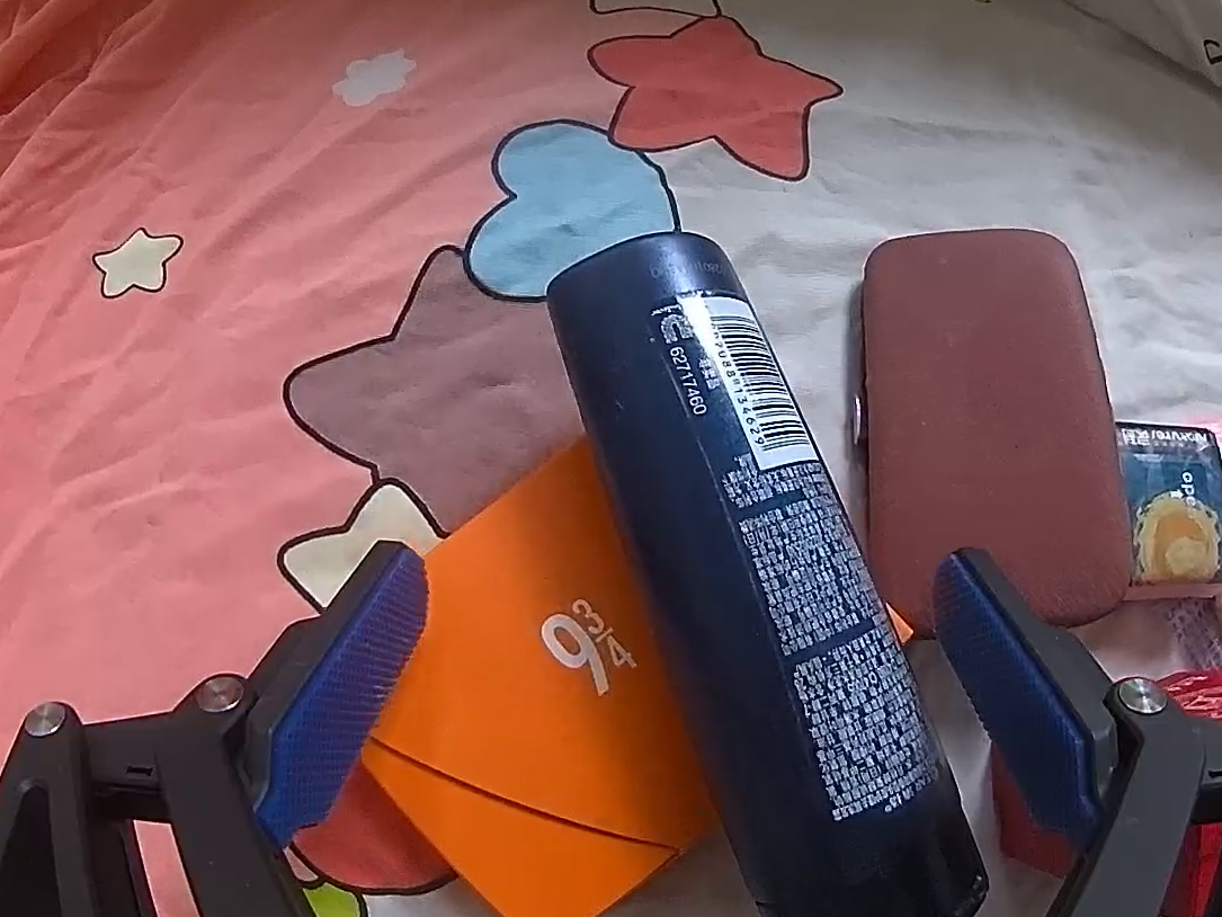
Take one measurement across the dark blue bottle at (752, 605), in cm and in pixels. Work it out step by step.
Physical size: about 3.5 cm
Opposite edges: (663, 639), (864, 563)
Size in pixels = sqrt((864 - 663)^2 + (639 - 563)^2) = 215 px
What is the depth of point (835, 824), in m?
0.09
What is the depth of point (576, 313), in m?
0.12
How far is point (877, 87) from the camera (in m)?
0.23
